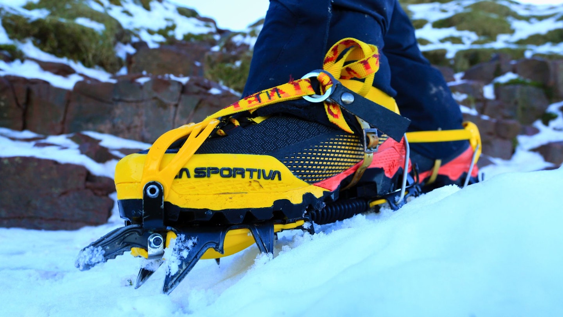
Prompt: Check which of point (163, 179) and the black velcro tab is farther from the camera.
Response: black velcro tab

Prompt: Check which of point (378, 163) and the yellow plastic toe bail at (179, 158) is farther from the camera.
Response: point (378, 163)

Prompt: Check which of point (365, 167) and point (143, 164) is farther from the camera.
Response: point (365, 167)

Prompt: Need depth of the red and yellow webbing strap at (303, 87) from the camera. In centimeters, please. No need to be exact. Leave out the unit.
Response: 32

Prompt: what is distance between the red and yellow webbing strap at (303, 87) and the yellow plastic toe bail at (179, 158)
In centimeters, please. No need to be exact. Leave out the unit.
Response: 10

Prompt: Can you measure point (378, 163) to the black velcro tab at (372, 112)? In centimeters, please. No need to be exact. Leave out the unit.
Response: 6

